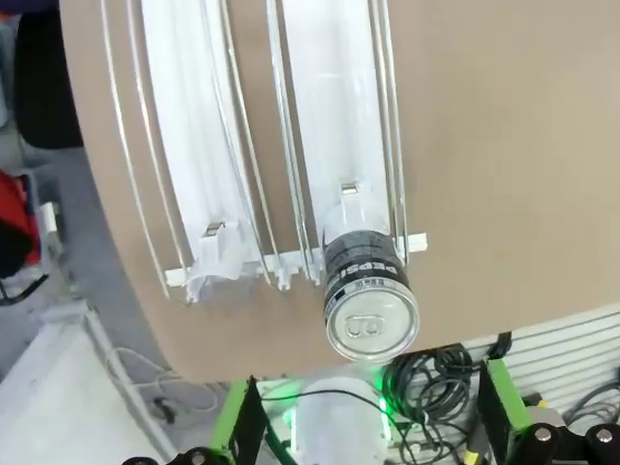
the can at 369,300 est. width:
0.052 metres
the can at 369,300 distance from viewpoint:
0.224 metres
